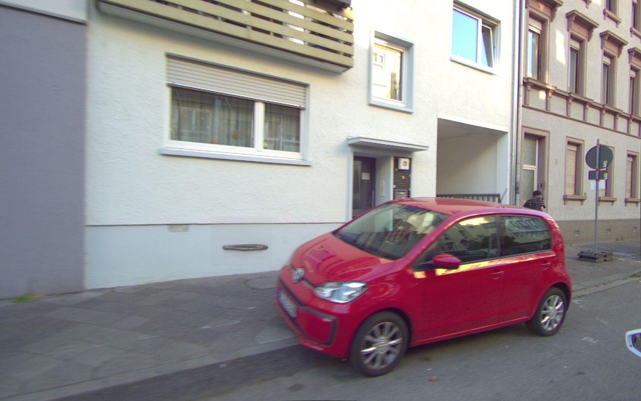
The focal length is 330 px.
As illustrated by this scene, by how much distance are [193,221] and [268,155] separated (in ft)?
5.65

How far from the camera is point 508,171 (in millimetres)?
9444

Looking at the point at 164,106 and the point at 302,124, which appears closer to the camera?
the point at 164,106

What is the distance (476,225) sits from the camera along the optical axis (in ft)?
12.3

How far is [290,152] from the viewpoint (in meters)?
6.55

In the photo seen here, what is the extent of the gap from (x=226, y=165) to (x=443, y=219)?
12.0 ft

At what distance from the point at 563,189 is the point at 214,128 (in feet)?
38.6

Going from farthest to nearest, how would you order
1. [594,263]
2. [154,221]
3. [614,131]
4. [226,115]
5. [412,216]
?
1. [614,131]
2. [594,263]
3. [226,115]
4. [154,221]
5. [412,216]

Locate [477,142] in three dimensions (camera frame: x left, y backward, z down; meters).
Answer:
(-4.84, -10.26, -1.83)

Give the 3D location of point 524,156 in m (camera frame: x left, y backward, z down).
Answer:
(-6.40, -10.41, -1.41)

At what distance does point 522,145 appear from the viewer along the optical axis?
1046 cm

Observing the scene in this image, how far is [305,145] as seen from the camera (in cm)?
625

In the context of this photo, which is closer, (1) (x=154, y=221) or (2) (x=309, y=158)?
(1) (x=154, y=221)

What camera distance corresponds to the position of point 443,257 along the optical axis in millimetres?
2971

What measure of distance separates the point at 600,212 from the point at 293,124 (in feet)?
42.2

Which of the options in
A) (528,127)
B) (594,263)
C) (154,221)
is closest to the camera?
(154,221)

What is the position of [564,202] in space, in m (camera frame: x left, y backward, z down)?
(-8.26, -11.23, -0.04)

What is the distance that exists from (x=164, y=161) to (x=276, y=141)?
215cm

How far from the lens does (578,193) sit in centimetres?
1165

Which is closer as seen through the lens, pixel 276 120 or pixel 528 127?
pixel 276 120

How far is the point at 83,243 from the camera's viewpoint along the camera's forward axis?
4524 mm

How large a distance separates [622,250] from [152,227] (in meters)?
12.6

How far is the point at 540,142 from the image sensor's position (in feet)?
34.3
